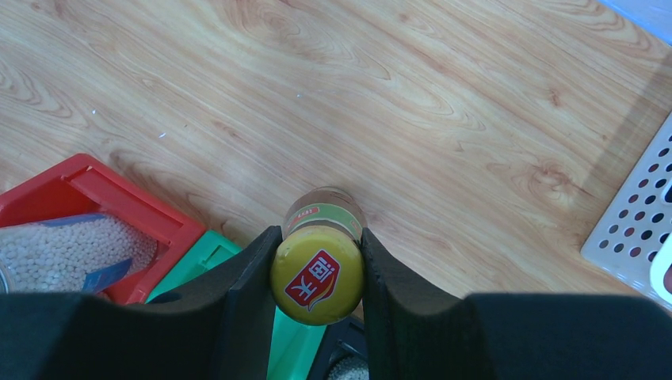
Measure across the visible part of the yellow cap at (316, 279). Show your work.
Real size ≈ 3.3 cm
Edges: (316, 226), (316, 324)
Size in pixels = 324 − 226 = 98 px
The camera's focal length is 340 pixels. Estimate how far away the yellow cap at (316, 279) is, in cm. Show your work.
Distance = focal length × real size / size in pixels = 340 × 3.3 / 98 = 11.4 cm
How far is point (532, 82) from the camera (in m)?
0.29
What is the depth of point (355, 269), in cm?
11.2
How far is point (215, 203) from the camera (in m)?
0.30
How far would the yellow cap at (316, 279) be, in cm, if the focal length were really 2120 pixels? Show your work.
Distance = focal length × real size / size in pixels = 2120 × 3.3 / 98 = 71.4 cm
